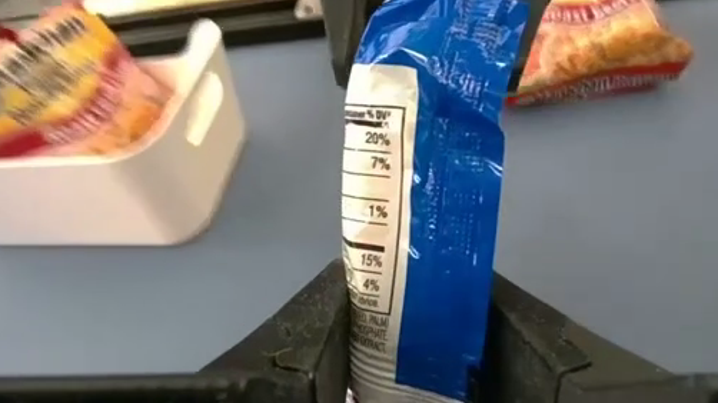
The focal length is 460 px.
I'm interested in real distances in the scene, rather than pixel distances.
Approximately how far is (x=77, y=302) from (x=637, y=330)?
0.30 metres

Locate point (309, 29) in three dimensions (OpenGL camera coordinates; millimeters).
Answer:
(-47, 163, -437)

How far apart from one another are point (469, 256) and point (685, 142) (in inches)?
11.04

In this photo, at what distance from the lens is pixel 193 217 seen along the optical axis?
28.5 cm

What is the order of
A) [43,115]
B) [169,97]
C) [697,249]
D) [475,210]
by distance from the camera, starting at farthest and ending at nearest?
1. [169,97]
2. [43,115]
3. [697,249]
4. [475,210]

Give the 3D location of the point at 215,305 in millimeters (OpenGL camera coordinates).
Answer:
(-79, -57, -256)

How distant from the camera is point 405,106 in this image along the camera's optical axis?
74 mm

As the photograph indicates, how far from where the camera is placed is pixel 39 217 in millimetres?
276

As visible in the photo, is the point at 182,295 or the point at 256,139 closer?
the point at 182,295

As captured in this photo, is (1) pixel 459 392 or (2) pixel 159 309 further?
(2) pixel 159 309

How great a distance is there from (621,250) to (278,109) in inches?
10.27

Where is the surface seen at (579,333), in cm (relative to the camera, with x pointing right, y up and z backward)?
(3.3, -2.0, -6.9)

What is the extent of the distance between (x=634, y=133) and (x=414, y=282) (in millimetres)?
279

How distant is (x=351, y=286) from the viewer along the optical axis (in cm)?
8.5

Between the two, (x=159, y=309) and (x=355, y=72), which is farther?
(x=159, y=309)

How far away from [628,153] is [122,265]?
32.0 cm

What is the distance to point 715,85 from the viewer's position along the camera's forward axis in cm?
31.0

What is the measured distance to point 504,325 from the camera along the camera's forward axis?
7.4 cm

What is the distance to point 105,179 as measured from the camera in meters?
0.24

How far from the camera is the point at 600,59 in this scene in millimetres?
299

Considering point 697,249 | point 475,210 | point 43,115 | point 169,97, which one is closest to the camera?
point 475,210

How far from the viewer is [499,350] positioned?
0.07 meters

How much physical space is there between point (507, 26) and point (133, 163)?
21.1 centimetres
